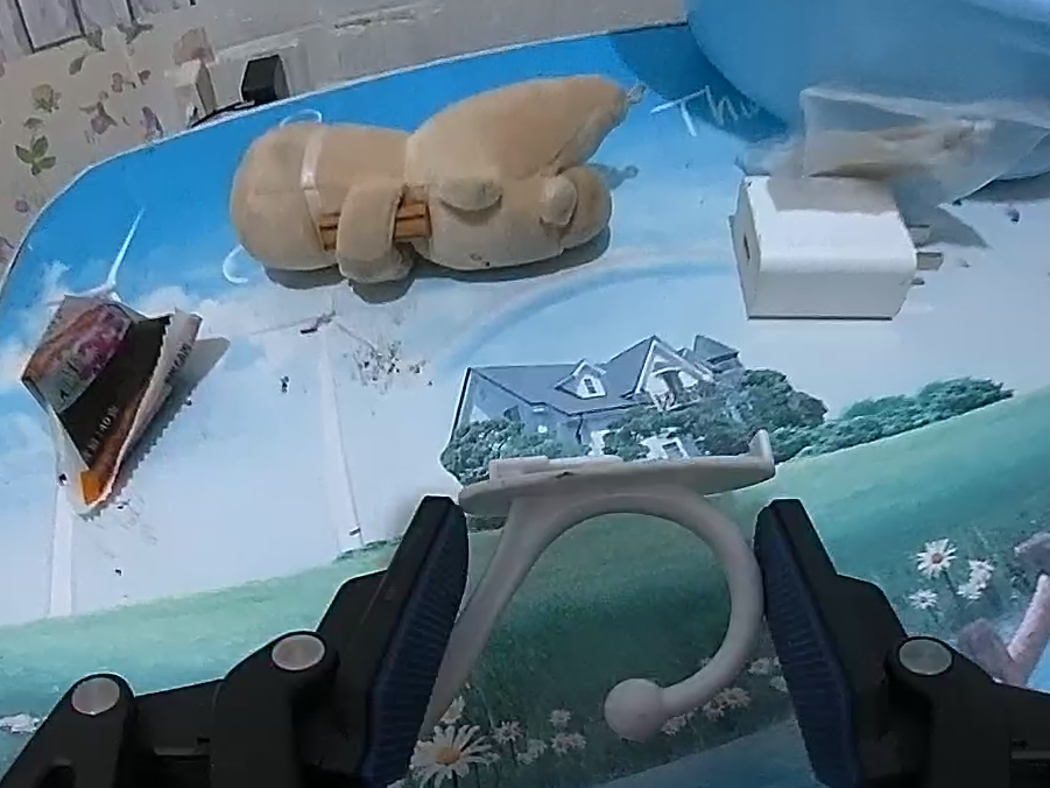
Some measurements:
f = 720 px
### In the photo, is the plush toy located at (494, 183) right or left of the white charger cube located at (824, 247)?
left

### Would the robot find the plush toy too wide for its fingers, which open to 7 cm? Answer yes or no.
no

